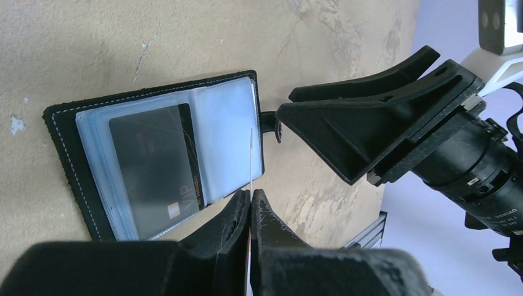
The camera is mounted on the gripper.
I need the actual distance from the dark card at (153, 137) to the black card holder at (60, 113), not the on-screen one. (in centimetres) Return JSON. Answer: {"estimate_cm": 5.0}
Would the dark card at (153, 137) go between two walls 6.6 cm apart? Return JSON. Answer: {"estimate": true}
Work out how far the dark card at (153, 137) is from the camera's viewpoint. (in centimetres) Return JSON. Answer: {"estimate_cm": 17.0}
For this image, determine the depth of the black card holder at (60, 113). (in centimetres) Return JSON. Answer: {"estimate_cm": 13.2}
